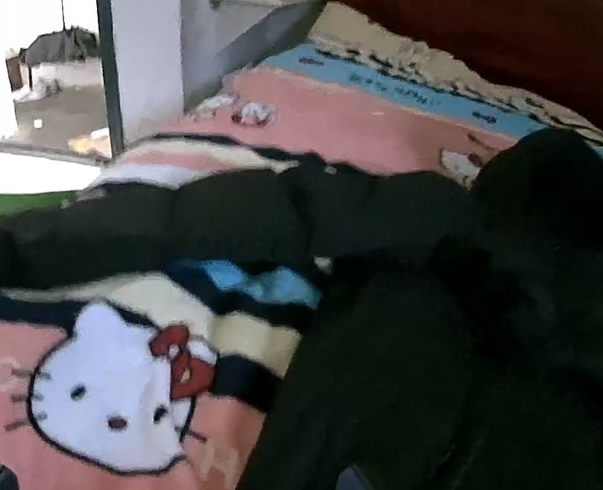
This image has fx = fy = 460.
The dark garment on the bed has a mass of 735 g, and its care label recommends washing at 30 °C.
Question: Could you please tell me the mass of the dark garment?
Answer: The dark garment has a mass of 735 g.

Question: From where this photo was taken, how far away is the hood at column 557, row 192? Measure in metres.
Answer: Approx. 0.601m

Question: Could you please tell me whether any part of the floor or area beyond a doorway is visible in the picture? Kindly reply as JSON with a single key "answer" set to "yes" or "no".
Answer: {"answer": "yes"}

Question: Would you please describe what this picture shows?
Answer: A dark puffy coat with its sleeve stretched out lies on a bed covered with pink, cartoon-cat-patterned bedding, with an opening to another area at the upper left.

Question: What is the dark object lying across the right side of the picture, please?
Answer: A black hooded coat

